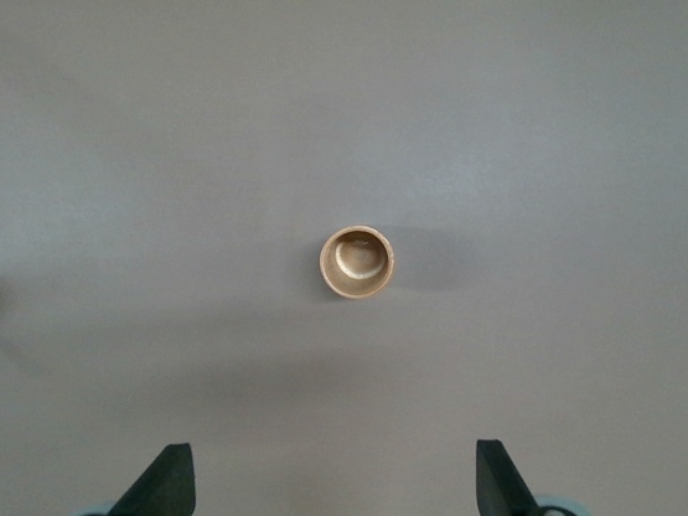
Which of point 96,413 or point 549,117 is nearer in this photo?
point 549,117

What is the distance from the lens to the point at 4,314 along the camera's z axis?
2.261 feet

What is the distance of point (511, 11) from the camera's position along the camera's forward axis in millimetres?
613

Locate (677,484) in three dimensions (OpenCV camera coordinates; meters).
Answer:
(0.467, 0.317, 0.632)

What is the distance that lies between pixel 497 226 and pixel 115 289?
0.529 metres

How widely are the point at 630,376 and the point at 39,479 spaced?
2.798 feet

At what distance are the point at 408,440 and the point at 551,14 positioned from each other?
59.7 centimetres

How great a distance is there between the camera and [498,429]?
647mm

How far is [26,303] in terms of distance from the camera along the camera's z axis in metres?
0.686

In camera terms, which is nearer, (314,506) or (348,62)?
(348,62)

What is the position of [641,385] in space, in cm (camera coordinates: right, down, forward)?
(40.8, 17.4, 62.8)

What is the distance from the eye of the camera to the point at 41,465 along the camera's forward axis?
700 millimetres

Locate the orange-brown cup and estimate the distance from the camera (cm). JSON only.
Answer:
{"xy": [357, 262], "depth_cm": 62.1}

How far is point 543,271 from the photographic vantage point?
0.630m

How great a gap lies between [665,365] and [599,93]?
37.6cm

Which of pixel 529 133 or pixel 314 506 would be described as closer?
pixel 529 133

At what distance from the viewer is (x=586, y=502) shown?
643mm

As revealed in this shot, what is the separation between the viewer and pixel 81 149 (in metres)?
0.666
